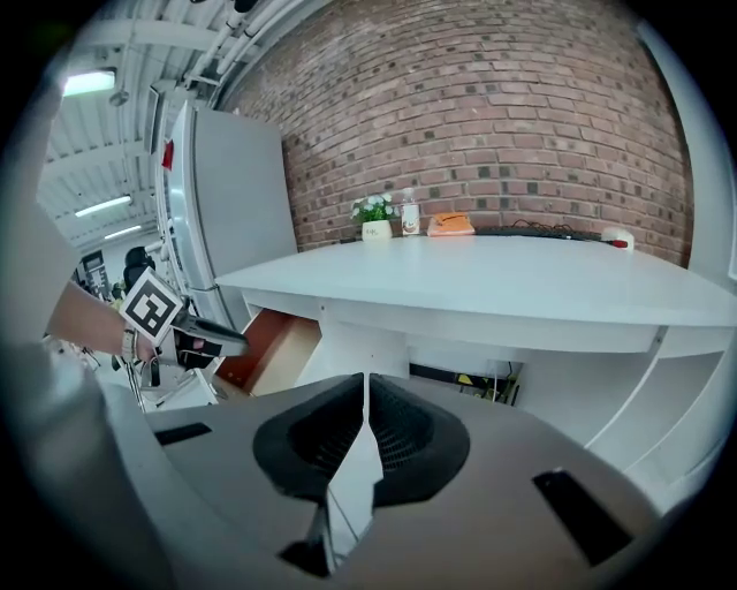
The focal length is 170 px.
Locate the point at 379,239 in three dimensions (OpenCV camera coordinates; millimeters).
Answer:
(43, -211, 681)

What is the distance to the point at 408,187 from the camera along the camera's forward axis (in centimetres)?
64.6

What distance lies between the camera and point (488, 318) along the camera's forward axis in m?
0.164

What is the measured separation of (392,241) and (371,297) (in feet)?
1.489

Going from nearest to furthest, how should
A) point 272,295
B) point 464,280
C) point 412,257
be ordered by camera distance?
1. point 464,280
2. point 412,257
3. point 272,295

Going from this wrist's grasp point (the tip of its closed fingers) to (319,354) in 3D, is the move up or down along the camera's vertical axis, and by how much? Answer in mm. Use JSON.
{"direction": "down", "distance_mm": 62}

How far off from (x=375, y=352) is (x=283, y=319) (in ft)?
1.058

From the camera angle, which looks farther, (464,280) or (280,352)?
(280,352)

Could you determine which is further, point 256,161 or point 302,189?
point 302,189

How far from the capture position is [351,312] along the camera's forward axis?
25.6 cm

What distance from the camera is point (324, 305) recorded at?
27.9 centimetres

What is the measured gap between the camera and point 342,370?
34.8 centimetres

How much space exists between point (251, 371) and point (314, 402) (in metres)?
0.523

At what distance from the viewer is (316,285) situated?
17.8cm

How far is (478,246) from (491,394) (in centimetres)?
71.7

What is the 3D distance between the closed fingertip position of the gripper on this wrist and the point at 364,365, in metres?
0.331

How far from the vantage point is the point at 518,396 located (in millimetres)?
477

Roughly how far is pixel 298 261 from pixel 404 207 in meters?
0.425

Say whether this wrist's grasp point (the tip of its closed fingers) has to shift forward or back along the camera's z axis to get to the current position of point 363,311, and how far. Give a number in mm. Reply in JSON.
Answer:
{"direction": "forward", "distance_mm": 137}

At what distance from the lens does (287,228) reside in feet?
2.963

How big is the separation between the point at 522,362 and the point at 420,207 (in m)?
0.737

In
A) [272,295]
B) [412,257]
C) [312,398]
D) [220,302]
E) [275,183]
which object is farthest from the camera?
[275,183]

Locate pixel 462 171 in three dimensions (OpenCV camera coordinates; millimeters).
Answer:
(349, -451, 529)

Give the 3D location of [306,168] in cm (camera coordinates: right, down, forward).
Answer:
(-34.5, -68.6, 82.6)

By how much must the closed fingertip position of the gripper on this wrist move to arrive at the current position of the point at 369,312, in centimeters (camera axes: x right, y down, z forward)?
(0.7, -2.4, 13.3)

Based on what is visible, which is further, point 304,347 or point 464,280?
point 304,347

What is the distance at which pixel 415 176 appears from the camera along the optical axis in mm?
617
